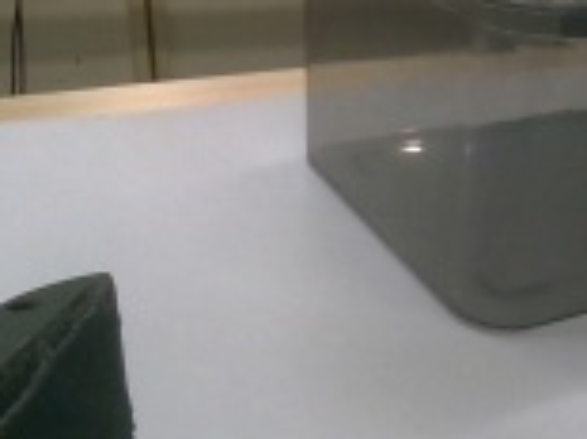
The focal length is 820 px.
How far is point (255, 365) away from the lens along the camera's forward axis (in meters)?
0.250

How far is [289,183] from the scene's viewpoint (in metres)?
0.357

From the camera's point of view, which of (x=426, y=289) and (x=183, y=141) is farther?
(x=183, y=141)

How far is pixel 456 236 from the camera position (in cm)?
25.7

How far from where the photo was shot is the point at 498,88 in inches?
8.88

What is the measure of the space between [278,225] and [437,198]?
3.13 inches

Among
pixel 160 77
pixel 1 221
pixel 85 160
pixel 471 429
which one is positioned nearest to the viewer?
pixel 471 429

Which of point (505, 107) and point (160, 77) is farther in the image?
point (160, 77)

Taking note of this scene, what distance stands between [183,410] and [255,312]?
5.0cm

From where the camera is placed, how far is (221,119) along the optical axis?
0.417m

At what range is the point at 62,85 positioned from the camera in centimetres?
152.0

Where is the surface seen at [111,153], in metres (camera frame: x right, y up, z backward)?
(-0.079, 0.029, -0.380)

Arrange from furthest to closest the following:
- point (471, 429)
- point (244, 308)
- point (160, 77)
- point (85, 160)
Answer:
point (160, 77) > point (85, 160) > point (244, 308) > point (471, 429)

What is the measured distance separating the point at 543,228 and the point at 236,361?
0.101 meters

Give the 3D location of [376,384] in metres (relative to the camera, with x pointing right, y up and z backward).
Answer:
(0.025, -0.049, -0.240)

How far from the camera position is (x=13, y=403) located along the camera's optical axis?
0.245 ft

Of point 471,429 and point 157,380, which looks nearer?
point 471,429

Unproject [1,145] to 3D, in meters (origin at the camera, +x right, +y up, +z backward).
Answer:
(-0.127, 0.032, -0.386)

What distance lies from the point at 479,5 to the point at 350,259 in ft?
0.365

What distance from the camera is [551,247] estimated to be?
0.248 meters

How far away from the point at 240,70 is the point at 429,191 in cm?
142.8

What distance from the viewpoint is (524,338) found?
10.17 inches

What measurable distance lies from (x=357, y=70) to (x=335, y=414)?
133mm
